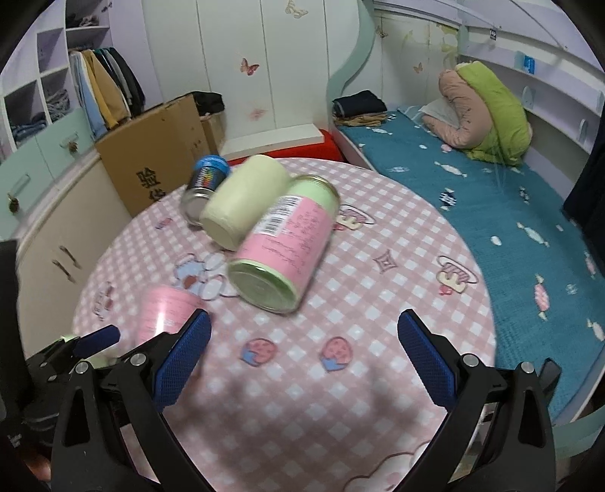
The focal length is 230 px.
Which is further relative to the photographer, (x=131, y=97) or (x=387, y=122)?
(x=387, y=122)

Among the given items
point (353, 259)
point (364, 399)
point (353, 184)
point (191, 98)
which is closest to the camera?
point (364, 399)

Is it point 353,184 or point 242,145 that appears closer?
point 353,184

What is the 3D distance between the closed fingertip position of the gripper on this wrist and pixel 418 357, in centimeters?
6.8

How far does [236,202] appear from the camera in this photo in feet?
0.774

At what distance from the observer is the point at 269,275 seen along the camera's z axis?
16.9 centimetres

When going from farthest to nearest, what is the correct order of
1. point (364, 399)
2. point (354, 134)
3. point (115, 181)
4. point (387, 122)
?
point (387, 122) → point (354, 134) → point (115, 181) → point (364, 399)

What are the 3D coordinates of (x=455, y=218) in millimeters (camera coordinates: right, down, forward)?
(525, -95, 671)

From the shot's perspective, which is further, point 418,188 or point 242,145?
point 242,145

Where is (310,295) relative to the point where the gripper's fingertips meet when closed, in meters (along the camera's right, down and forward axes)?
(0.007, 0.011, 0.093)

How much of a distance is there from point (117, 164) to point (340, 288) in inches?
43.68

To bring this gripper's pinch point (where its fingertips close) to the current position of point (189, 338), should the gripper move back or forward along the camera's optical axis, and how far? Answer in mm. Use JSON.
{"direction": "back", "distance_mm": 42}

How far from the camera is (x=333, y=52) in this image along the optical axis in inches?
44.64

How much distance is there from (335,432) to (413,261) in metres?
0.185

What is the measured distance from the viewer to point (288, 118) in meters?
1.455

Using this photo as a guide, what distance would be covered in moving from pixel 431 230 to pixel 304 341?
202mm

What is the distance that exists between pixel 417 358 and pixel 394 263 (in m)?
0.161

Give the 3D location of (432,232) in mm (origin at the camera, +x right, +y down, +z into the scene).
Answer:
(161, -16, 257)

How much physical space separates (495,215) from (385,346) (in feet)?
2.747

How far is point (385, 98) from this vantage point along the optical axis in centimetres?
139.5

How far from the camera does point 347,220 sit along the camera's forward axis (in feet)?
0.949

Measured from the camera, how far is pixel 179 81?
109.1cm

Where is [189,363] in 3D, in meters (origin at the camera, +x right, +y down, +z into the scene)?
(-0.049, 0.051, 0.084)

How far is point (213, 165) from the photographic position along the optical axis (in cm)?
32.1

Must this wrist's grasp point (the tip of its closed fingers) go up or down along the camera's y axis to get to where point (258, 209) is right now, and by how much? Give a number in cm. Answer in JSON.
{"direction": "up", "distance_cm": 7.6}

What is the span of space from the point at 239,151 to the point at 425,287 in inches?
52.03

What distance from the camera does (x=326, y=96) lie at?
4.489ft
